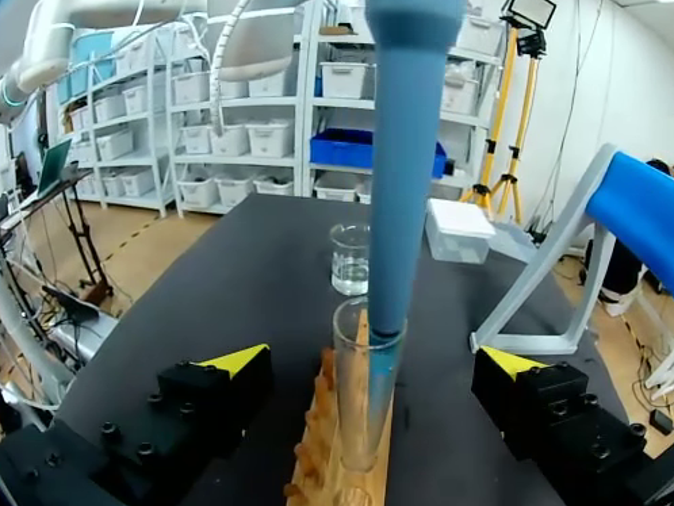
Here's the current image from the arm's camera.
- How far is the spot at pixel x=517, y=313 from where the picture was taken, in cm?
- 35.6 cm
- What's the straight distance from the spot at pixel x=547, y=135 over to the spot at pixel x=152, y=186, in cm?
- 377.3 cm
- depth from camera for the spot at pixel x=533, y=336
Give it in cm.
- 29.8 cm
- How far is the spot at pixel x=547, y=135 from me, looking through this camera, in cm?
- 172.9 cm
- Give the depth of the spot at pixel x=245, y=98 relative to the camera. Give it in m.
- 1.698 m
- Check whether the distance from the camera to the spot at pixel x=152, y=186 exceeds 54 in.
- yep
